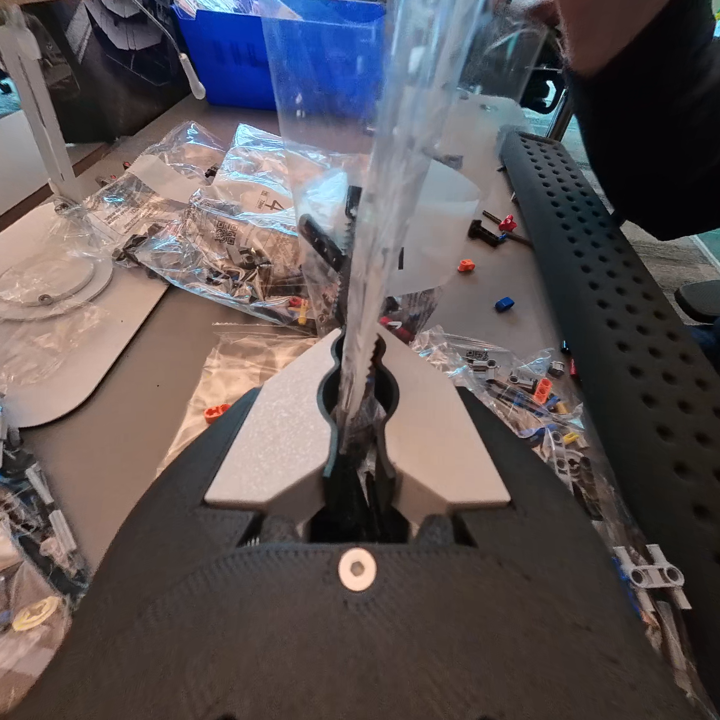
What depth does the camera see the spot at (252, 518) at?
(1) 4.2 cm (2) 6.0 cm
2
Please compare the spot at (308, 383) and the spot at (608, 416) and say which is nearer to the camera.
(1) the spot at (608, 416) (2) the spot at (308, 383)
2
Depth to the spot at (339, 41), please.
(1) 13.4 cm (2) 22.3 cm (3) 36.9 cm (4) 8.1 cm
2
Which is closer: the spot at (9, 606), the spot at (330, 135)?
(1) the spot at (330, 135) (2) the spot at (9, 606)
2
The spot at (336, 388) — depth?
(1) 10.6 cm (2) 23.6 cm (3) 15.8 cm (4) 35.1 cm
1
